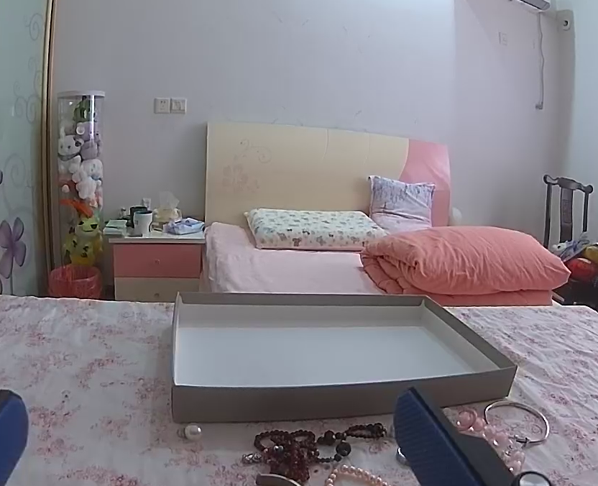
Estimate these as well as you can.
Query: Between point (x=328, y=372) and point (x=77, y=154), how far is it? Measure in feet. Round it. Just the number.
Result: 6
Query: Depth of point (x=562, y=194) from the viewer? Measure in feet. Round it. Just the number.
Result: 8
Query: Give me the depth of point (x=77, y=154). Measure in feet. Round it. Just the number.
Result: 6
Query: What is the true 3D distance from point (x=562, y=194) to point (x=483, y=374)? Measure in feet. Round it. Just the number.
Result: 9
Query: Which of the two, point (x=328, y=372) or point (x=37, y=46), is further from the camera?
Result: point (x=37, y=46)
